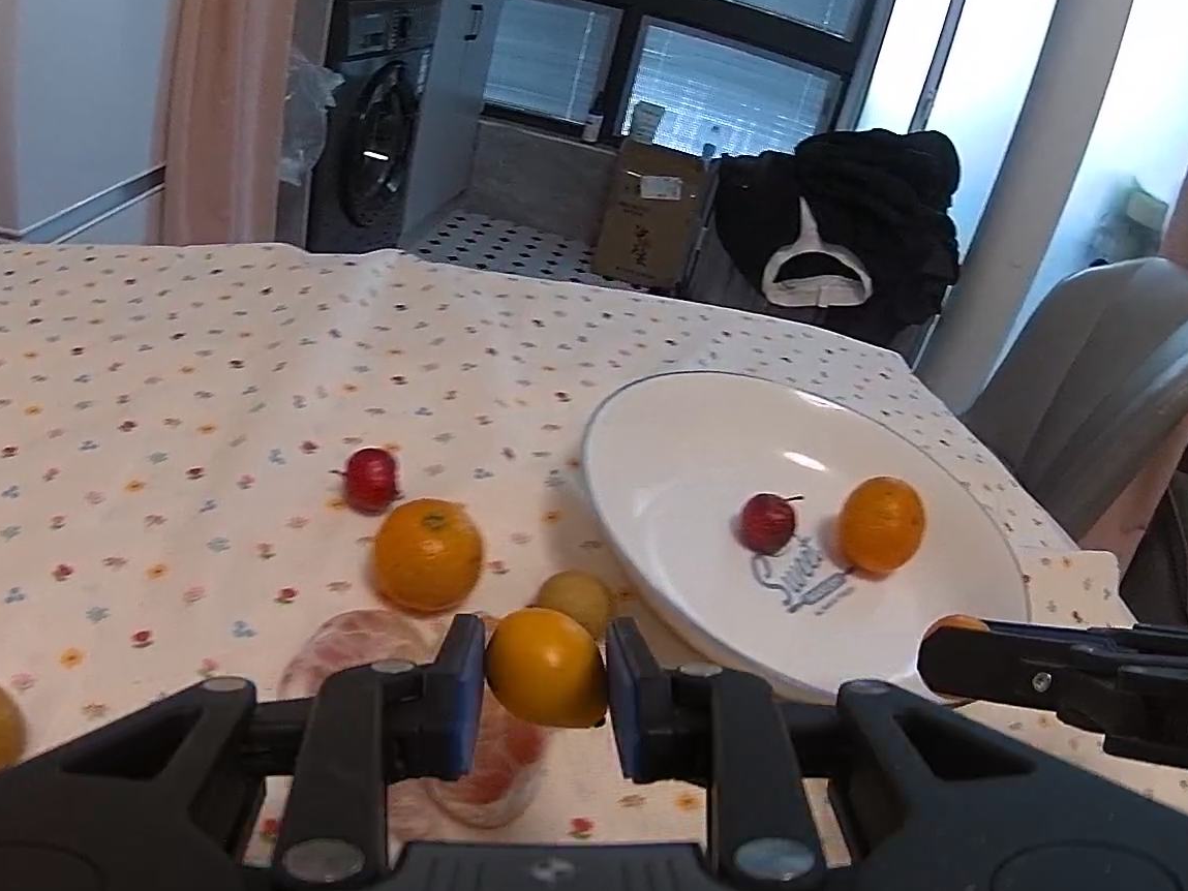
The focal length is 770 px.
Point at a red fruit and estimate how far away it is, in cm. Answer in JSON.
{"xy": [767, 520], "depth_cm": 31.9}
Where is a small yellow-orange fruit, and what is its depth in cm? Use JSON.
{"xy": [544, 664], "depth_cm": 12.9}
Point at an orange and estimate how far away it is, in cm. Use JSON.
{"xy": [881, 523], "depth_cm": 31.3}
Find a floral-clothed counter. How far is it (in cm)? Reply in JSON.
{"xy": [73, 425], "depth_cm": 29.6}
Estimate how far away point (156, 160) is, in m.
1.008
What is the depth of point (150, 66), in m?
0.895
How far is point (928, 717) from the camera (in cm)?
8.3
